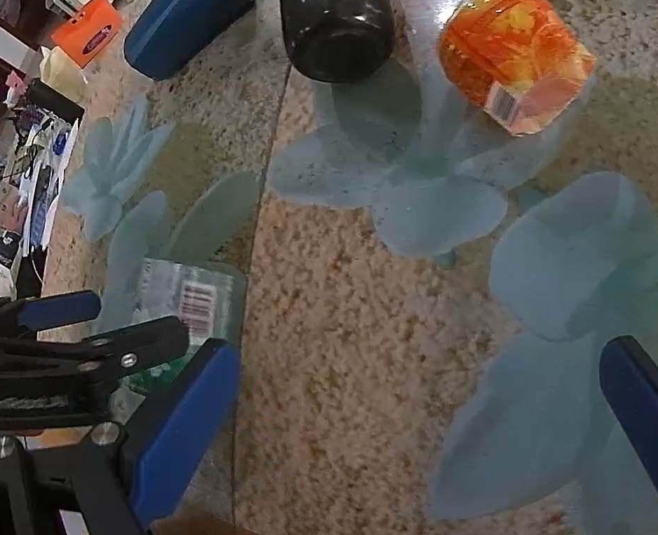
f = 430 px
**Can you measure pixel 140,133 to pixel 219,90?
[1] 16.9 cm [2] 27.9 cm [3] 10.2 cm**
[3] 10.2 cm

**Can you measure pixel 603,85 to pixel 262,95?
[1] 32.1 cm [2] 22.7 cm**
[2] 22.7 cm

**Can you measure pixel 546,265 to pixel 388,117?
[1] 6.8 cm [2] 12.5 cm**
[2] 12.5 cm

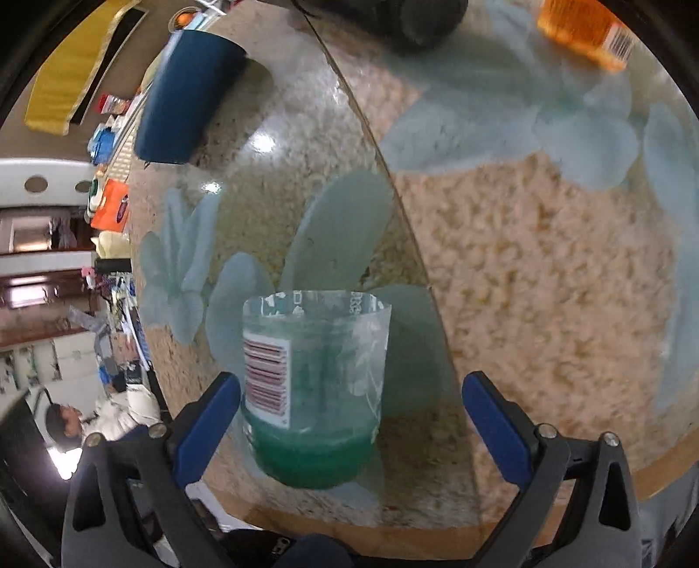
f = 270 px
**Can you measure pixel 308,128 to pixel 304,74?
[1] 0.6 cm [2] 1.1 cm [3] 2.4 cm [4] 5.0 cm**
[4] 5.0 cm

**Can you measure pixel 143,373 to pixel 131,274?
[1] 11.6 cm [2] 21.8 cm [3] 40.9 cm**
[3] 40.9 cm

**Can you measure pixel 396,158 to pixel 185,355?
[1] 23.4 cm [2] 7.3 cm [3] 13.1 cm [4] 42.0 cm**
[1] 23.4 cm

